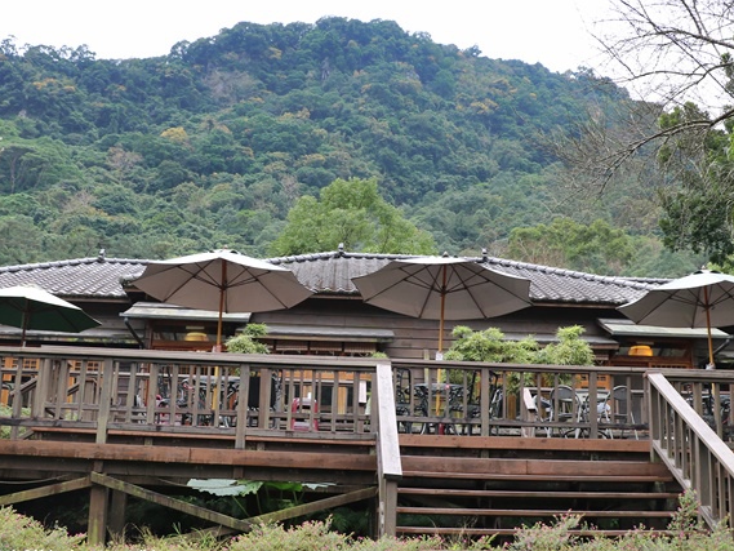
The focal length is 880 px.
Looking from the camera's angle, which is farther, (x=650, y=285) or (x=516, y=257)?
(x=516, y=257)

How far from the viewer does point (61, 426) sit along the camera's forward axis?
860 cm

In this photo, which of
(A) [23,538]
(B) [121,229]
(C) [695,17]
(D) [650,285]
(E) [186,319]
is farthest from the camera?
(B) [121,229]

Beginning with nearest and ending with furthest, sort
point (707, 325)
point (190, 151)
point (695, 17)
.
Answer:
point (695, 17), point (707, 325), point (190, 151)

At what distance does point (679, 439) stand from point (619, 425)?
2.52ft

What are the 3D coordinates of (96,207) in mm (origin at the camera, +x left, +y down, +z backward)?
(12371, -3125, -40275)

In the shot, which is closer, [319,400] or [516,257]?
[319,400]

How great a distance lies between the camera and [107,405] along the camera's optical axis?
8595mm

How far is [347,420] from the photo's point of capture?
9.74m

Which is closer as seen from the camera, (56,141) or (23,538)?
(23,538)

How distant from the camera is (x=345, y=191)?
127 ft

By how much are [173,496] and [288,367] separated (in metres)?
1.78

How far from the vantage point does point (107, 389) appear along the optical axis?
8.61m

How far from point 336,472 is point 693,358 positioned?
10036 mm

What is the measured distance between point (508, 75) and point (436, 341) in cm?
4612

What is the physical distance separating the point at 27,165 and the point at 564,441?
37464 mm

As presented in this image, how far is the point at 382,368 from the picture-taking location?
8739 millimetres

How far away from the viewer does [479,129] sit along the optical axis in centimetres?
5354

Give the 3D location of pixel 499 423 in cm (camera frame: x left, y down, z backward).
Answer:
(-133, 148, -882)

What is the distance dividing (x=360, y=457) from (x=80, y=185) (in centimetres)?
3618

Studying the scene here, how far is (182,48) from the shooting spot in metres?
63.6

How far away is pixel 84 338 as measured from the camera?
15.9m

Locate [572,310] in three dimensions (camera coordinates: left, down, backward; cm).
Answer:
(-379, 64, -1628)
